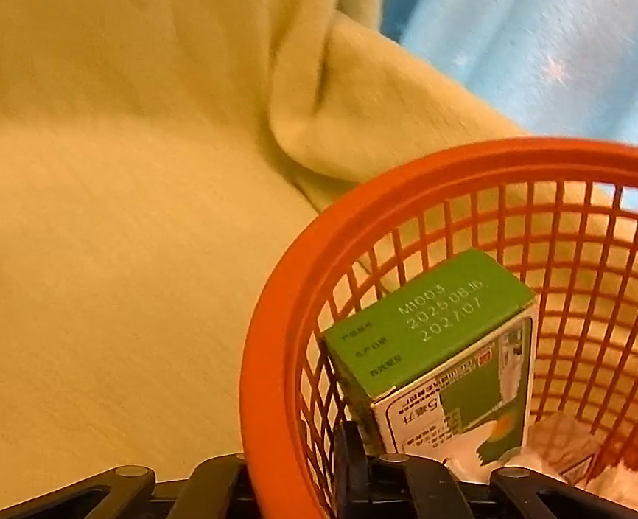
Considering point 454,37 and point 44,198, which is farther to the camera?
point 454,37

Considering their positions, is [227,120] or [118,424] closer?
[118,424]

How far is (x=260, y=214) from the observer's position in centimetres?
52.9

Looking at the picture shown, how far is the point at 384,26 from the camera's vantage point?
0.714 m

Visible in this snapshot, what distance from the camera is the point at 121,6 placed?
0.482 m

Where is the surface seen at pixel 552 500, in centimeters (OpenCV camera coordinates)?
(3.8, 3.8, 7.5)

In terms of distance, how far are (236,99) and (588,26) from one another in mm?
420

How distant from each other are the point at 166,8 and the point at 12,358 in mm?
396

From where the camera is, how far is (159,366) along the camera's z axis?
32.9 centimetres

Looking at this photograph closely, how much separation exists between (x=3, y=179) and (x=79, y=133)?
0.124 meters

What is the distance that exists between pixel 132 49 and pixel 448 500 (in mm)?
560

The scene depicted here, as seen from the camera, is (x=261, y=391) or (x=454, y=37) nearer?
(x=261, y=391)

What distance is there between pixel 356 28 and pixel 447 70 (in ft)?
0.492

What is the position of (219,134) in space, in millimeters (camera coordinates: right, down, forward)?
(-118, -149, 625)

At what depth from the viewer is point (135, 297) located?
0.369 meters

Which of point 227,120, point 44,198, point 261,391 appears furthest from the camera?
point 227,120

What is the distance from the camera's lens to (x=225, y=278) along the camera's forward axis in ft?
1.395

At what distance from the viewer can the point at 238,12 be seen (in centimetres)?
55.8

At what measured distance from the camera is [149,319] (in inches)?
14.07

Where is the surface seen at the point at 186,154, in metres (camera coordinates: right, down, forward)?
(-0.141, -0.114, 0.562)

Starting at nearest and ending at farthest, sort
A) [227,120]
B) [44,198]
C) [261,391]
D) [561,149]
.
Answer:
1. [261,391]
2. [561,149]
3. [44,198]
4. [227,120]

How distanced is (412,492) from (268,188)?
51.1cm

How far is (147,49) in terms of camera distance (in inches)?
20.93
